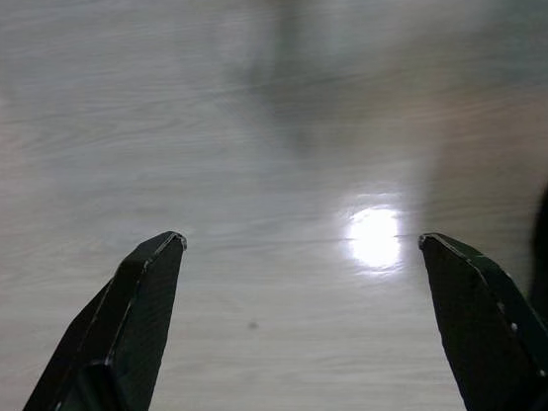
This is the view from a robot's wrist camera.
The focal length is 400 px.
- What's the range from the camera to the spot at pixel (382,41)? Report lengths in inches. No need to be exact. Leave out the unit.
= 15
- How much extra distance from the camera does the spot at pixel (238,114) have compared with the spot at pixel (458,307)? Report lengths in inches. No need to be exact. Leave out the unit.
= 13
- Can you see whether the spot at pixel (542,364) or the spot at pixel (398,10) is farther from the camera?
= spot at pixel (398,10)
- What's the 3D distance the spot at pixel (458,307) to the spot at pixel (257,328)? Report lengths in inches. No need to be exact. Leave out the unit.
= 17
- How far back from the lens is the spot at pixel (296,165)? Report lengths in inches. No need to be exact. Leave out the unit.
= 17
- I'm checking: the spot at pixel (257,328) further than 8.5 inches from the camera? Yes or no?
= yes
